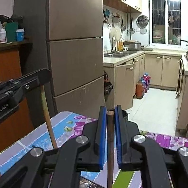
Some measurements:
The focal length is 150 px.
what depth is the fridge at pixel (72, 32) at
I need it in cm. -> 91.1 cm.
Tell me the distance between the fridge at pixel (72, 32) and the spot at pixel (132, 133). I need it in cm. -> 94.2 cm.
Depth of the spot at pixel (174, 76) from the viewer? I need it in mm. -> 2630 mm.
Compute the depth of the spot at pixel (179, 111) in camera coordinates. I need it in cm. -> 147.4 cm.
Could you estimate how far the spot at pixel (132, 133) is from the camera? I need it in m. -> 0.090 m.
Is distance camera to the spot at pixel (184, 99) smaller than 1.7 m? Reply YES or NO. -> YES.
